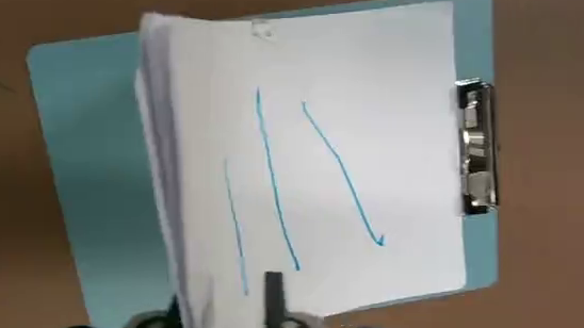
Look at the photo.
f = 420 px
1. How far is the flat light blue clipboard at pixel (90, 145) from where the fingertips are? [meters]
0.168 meters.
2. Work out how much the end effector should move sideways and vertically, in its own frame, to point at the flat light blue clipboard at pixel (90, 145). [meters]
0.105 meters to the left; 0.045 meters up.
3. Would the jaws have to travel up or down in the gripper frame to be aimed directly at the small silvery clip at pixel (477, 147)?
Up.
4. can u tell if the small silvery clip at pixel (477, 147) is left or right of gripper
Right.
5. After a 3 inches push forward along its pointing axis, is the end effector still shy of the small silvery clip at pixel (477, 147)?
Yes.
